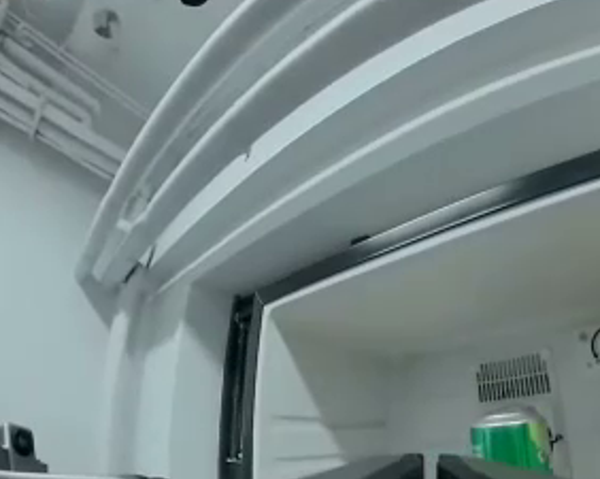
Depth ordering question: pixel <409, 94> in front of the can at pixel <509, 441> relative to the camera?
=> No.
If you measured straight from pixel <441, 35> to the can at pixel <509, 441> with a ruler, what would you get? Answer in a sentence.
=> I get 39.1 inches.
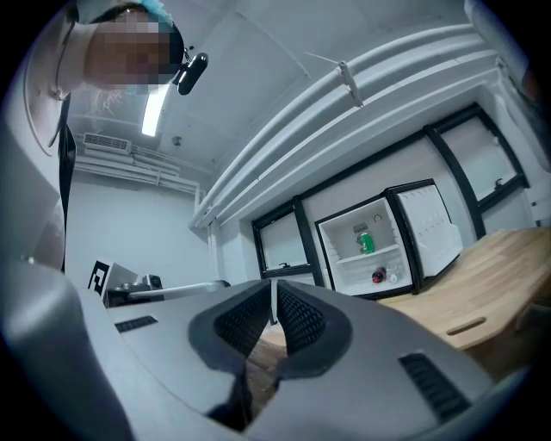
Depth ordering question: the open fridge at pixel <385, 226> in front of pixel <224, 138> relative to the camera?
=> Yes.
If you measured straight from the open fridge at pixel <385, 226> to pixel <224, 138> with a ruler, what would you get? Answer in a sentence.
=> I get 103.9 inches.
